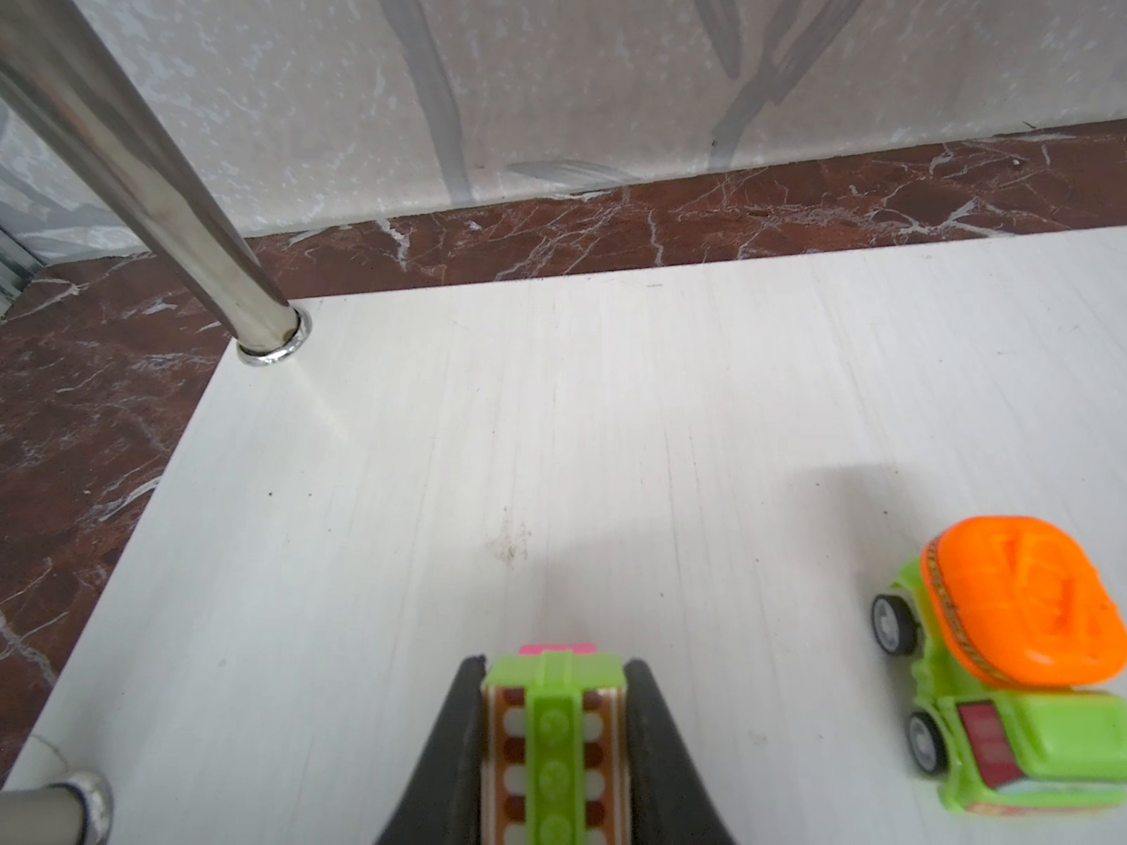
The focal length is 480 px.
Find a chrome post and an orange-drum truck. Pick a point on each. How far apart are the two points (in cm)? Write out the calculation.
Chrome post: at (190, 219), depth ≈ 16.6 cm
Orange-drum truck: at (1004, 658), depth ≈ 8.8 cm
Gap across the image ≈ 23.8 cm
Depth gap = 16.6 − 8.8 = 7.8 cm
Distance = √(gap across the image² + depth gap²) = √(23.8² + 7.8²) = 25.0 cm
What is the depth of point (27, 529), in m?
0.246
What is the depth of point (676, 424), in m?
0.157
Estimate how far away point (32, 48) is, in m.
0.116
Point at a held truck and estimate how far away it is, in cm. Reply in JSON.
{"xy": [556, 740], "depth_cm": 7.4}
